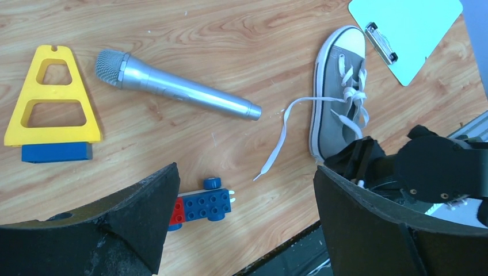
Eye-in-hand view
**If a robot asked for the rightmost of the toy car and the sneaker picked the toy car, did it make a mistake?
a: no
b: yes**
b

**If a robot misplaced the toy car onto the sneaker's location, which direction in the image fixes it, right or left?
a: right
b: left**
b

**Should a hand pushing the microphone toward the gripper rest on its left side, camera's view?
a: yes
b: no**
a

